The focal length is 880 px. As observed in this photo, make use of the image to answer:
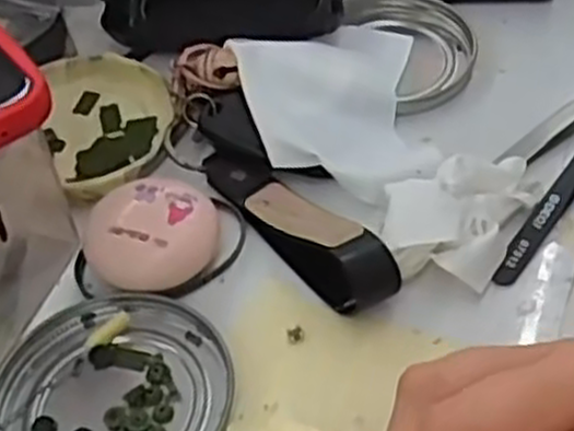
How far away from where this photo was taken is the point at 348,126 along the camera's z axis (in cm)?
38.2

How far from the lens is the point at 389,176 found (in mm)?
356

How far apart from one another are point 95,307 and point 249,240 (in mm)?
63

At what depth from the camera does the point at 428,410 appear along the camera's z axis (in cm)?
18.1

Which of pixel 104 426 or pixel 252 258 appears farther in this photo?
pixel 252 258

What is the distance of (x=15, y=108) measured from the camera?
292 millimetres

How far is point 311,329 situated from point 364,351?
0.071 feet

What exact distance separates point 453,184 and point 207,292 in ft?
0.34

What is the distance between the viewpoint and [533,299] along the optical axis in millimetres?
327

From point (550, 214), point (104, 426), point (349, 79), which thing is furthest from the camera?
point (349, 79)

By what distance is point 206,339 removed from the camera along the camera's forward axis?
327 millimetres

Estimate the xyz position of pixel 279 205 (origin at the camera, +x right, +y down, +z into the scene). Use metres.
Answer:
(-0.003, -0.004, 0.356)

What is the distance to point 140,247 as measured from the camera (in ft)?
1.08

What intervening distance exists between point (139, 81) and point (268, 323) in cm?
14.1

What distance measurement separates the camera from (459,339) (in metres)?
0.32

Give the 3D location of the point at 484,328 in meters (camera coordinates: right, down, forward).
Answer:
(0.074, 0.042, 0.322)

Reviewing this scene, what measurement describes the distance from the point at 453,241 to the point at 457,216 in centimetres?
1.2

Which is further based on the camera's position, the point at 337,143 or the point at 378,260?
the point at 337,143

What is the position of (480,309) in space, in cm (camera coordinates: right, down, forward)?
(7.3, 3.5, 32.6)

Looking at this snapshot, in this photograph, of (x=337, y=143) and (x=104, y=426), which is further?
(x=337, y=143)

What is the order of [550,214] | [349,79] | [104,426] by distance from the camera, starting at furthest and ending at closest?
[349,79] → [550,214] → [104,426]

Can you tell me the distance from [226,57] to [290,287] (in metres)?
0.11

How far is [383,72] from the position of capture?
39.9 centimetres
